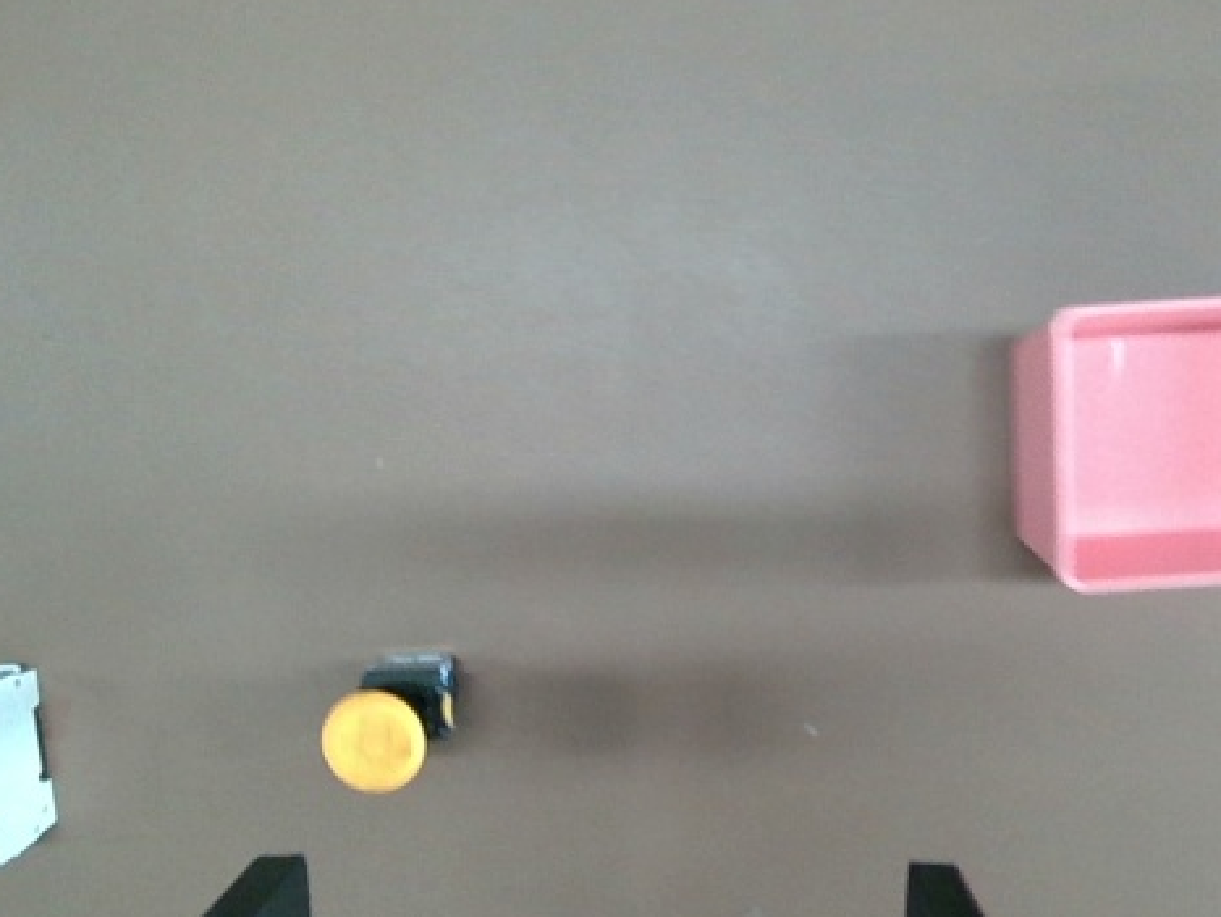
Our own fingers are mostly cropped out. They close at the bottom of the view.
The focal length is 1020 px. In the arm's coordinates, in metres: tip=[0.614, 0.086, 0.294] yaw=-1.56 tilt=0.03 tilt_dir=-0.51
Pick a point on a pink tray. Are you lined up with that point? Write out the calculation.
Pink tray: pixel (1206, 438)
Going straight down, the gripper lands at: (646, 591)
Error right in the picture ≈ 0.253 m
Error up in the picture ≈ 0.066 m
Picture right, in the arm's axes = (cos(yaw), sin(yaw)) = (cos(-1.56), sin(-1.56)) = (0.011, -1.000)
Picture up, in the arm's axes = (-sin(yaw), cos(yaw)) = (1.000, 0.011)
Move = error right × picture right + error up × picture up = 0.253 × (0.011, -1.000) + 0.066 × (1.000, 0.011) = (0.069, -0.252) m
Target = tip + move = (0.614, 0.086) + (0.069, -0.252) = (0.683, -0.166) m
Distance to move = √(0.069² + (-0.252)²) = 0.261 m
Lined up (within 0.02 m)? 0.261 ≥ 0.02, so no
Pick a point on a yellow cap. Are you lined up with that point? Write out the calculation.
Yellow cap: pixel (373, 732)
Going straight down, the gripper lands at: (646, 591)
Error right in the picture ≈ -0.102 m
Error up in the picture ≈ -0.039 m
Picture right, in the arm's axes = (cos(yaw), sin(yaw)) = (cos(-1.56), sin(-1.56)) = (0.011, -1.000)
Picture up, in the arm's axes = (-sin(yaw), cos(yaw)) = (1.000, 0.011)
Move = error right × picture right + error up × picture up = -0.102 × (0.011, -1.000) + (-0.039) × (1.000, 0.011) = (-0.040, 0.102) m
Target = tip + move = (0.614, 0.086) + (-0.040, 0.102) = (0.574, 0.188) m
Distance to move = √((-0.040)² + 0.102²) = 0.110 m
Lined up (within 0.02 m)? 0.110 ≥ 0.02, so no
